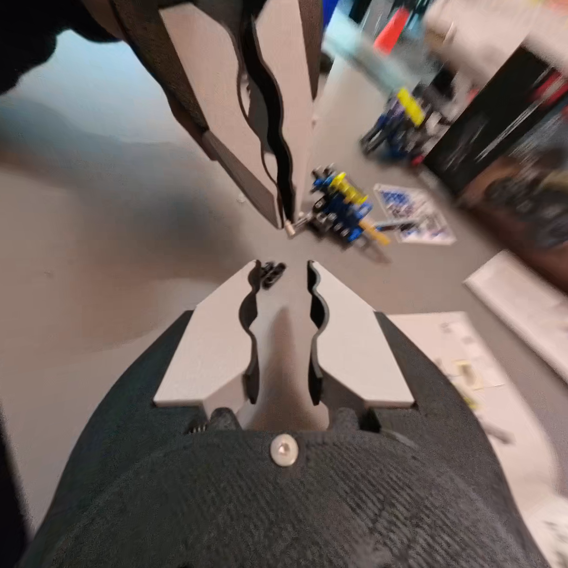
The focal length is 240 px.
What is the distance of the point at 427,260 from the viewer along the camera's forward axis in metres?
0.251

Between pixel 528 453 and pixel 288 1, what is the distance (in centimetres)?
29.8

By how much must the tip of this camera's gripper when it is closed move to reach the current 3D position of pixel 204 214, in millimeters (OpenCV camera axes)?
(-67, -44, 47)

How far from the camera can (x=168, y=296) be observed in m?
0.160

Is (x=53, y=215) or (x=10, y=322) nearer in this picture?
(x=10, y=322)

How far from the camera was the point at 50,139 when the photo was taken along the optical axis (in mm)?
190

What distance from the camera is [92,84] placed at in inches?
9.23

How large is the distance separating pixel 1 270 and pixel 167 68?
149mm

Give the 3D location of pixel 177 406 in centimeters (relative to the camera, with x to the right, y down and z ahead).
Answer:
(-2.7, 3.2, 6.2)

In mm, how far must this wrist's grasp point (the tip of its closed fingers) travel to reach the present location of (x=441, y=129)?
309

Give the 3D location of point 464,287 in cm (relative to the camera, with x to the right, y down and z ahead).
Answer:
(18.6, 0.4, 24.6)

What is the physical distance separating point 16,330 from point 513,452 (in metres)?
0.312

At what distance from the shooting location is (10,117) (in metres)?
0.190

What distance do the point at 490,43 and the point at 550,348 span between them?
385 millimetres

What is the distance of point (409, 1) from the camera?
139.0cm

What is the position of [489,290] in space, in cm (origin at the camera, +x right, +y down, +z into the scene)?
(21.5, 0.7, 24.9)

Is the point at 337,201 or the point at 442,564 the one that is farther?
the point at 337,201

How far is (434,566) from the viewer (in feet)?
0.120

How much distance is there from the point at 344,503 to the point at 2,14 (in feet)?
0.812

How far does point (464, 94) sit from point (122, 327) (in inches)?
23.52

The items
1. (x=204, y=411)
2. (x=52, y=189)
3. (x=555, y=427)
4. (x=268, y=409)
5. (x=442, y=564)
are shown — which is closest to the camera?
(x=442, y=564)

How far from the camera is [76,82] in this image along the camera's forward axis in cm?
22.9

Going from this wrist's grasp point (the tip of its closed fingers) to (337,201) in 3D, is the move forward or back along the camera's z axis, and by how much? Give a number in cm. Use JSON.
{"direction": "forward", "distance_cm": 5.7}

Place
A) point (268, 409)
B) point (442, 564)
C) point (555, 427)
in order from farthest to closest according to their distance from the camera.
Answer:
point (555, 427) > point (268, 409) > point (442, 564)

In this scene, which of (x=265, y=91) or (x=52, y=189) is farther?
(x=52, y=189)

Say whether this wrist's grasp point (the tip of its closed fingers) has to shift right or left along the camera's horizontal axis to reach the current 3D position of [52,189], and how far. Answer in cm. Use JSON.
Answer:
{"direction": "left", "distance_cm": 16.7}

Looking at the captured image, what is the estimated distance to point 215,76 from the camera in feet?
0.343
